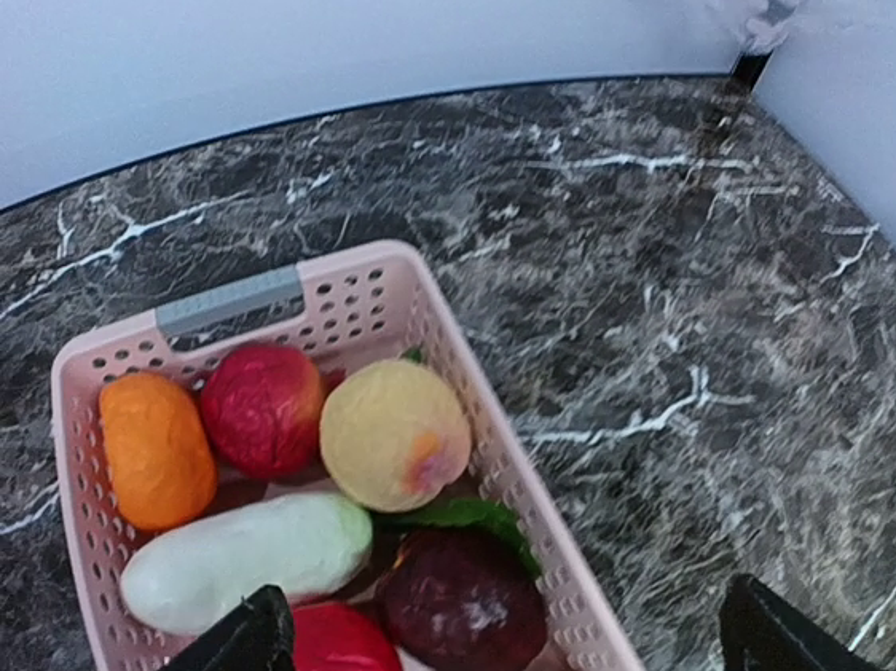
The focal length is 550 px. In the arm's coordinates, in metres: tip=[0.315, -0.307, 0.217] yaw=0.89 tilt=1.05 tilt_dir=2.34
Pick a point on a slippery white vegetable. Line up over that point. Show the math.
Slippery white vegetable: at (303, 544)
Where the gripper would land: (445, 643)
Gap right in the picture: about -0.066 m
Gap up in the picture: about 0.042 m
Picture right, in the arm's axes = (cos(yaw), sin(yaw)) = (cos(0.89), sin(0.89)) = (0.629, 0.777)
Picture up, in the arm's axes = (-sin(yaw), cos(yaw)) = (-0.777, 0.629)
Move = gap right * picture right + gap up * picture up = -0.066 * (0.629, 0.777) + 0.042 * (-0.777, 0.629) = (-0.074, -0.025) m
Target = tip + move = (0.315, -0.307) + (-0.074, -0.025) = (0.241, -0.332) m
Length of the move = sqrt((-0.074)^2 + (-0.025)^2) = 0.078 m
Lined up to begin with (within 0.02 m)? 0.078 >= 0.02, so no
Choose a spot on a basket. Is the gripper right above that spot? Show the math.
Basket: at (370, 300)
Where the gripper would land: (445, 643)
Gap right in the picture: about -0.049 m
Gap up in the picture: about 0.183 m
Picture right, in the arm's axes = (cos(yaw), sin(yaw)) = (cos(0.89), sin(0.89)) = (0.629, 0.777)
Picture up, in the arm's axes = (-sin(yaw), cos(yaw)) = (-0.777, 0.629)
Move = gap right * picture right + gap up * picture up = -0.049 * (0.629, 0.777) + 0.183 * (-0.777, 0.629) = (-0.173, 0.077) m
Target = tip + move = (0.315, -0.307) + (-0.173, 0.077) = (0.142, -0.230) m
Length of the move = sqrt((-0.173)^2 + 0.077^2) = 0.189 m
Lined up (within 0.02 m)? 0.189 >= 0.02, so no
